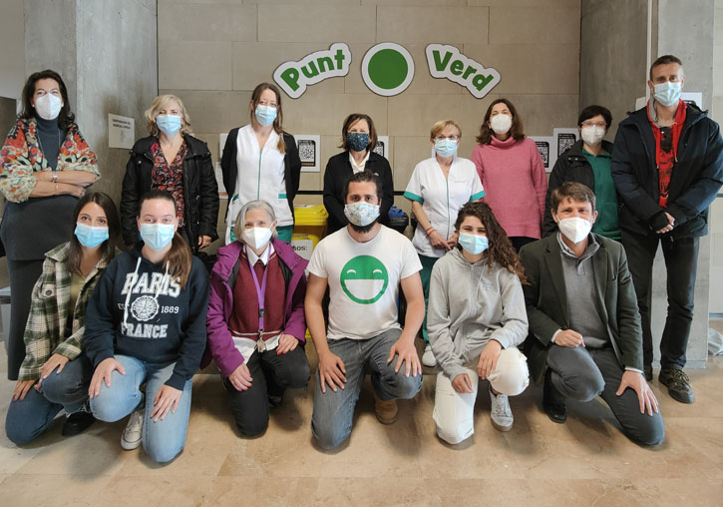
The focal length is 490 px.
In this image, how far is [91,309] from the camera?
239 centimetres

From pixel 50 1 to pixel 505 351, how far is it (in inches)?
148

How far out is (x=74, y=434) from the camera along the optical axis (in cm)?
245

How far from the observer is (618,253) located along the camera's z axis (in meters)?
2.65

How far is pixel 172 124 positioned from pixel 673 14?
135 inches

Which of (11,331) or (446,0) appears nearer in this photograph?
(11,331)

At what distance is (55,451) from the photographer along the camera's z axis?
231cm

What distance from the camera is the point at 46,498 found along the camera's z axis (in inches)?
77.7

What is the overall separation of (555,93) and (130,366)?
171 inches

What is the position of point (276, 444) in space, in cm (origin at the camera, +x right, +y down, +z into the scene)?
(-41, 92, 238)

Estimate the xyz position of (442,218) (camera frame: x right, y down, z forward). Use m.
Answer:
(0.54, -0.24, 3.33)

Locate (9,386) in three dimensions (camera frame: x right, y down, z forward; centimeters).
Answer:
(-216, 82, 303)

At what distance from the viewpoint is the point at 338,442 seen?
235cm

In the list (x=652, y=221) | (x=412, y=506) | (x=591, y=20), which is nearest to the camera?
(x=412, y=506)

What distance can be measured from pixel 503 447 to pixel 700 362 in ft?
6.49

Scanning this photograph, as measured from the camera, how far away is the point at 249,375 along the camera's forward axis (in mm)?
2461

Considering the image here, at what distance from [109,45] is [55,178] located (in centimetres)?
161

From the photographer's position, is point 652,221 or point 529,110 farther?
point 529,110

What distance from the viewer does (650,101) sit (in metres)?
3.08

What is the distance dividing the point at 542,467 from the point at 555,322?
0.78 metres

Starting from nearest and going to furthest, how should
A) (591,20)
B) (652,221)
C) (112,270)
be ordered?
(112,270)
(652,221)
(591,20)

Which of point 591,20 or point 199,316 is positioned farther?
point 591,20

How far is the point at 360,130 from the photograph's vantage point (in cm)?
336
